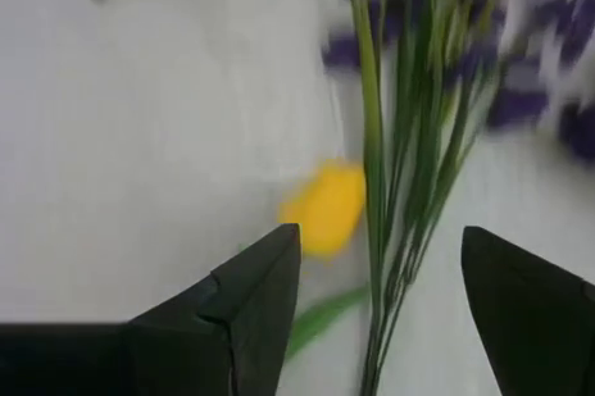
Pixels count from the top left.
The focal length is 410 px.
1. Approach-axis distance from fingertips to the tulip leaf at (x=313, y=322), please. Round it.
Approximately 6cm.
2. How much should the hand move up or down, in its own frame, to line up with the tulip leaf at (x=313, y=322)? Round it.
8cm down.
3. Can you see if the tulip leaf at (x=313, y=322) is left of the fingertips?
Yes.
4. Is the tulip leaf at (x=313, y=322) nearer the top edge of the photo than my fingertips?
No.
